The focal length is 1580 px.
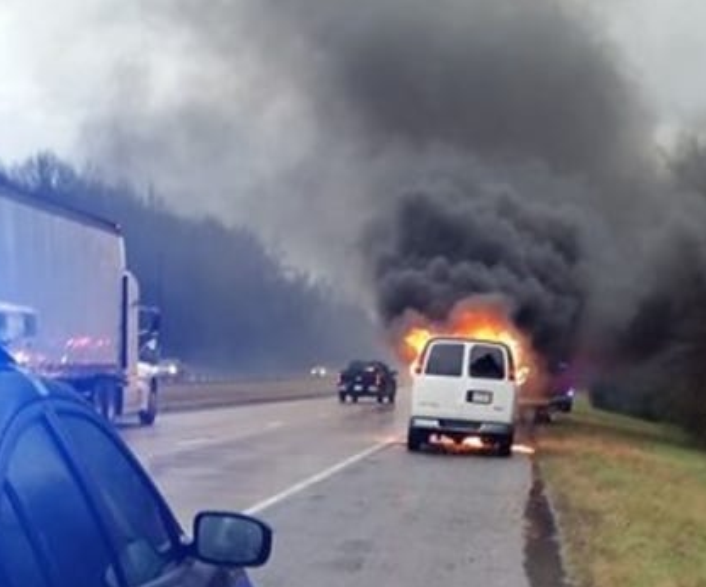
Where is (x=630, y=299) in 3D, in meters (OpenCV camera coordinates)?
(7.80, 0.16, 44.90)

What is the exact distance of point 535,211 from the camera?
44869mm

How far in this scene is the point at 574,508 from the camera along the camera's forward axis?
1688 cm

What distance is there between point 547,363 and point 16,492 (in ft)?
131

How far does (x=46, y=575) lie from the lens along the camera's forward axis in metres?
2.84

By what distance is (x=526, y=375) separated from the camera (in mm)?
38016

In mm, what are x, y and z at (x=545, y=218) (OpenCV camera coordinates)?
(5411, -2130, 44670)

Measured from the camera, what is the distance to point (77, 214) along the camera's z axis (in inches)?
928

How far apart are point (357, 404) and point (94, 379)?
23431 millimetres

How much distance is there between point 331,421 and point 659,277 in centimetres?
1267

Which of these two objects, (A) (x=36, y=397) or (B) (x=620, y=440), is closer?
(A) (x=36, y=397)

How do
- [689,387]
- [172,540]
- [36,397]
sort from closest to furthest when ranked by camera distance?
[36,397] < [172,540] < [689,387]

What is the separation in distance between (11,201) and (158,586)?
684 inches

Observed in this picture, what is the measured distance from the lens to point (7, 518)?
2711 mm

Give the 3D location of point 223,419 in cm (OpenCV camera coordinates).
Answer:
(-275, 267, 3345)

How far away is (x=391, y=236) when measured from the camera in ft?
154

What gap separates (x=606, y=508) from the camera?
16.6 meters

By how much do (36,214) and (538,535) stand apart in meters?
9.99

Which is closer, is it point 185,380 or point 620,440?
point 620,440

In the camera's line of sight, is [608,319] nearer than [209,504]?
No

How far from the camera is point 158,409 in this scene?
120 ft

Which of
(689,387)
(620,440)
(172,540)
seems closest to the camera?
(172,540)

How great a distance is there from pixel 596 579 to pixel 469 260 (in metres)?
32.7
